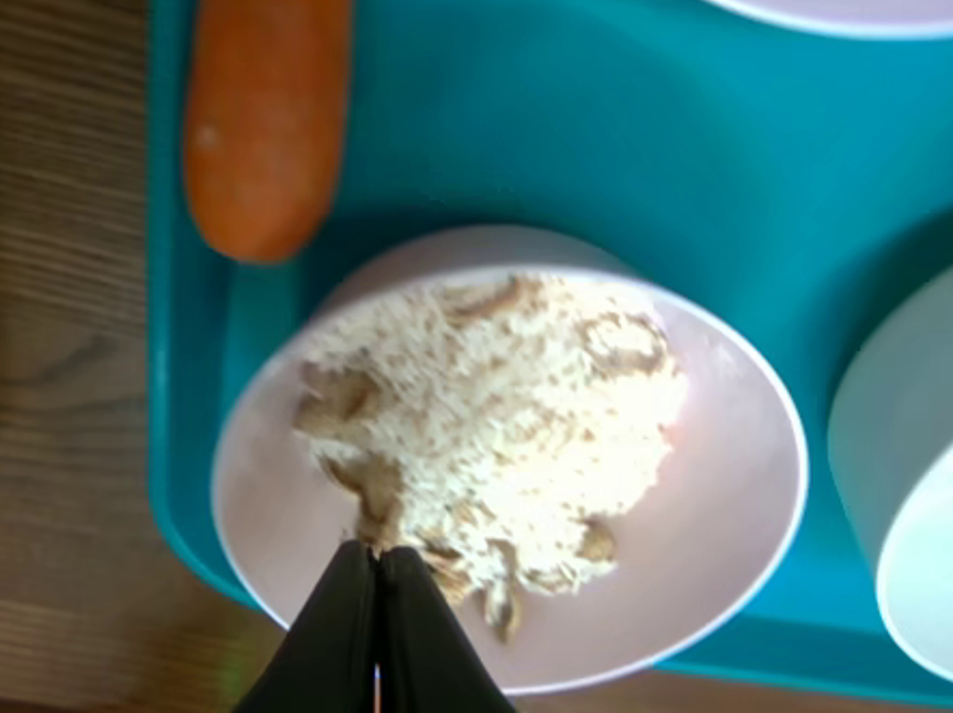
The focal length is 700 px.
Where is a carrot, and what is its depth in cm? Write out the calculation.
Pixel: (274, 5)
Endpoints: (188, 89), (346, 104)
Span in the image = sqrt((346 - 188)**2 + (104 - 89)**2) = 159 px
Actual span ~ 2.8 cm
Distance = focal length * actual span / span in the image = 700 * 2.8 / 159 = 12.3 cm
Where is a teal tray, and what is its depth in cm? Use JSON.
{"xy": [792, 164], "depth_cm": 15.1}
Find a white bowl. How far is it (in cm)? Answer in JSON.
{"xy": [706, 537], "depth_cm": 16.4}
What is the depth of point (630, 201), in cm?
15.6
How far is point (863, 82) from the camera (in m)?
0.141
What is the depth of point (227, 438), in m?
0.134
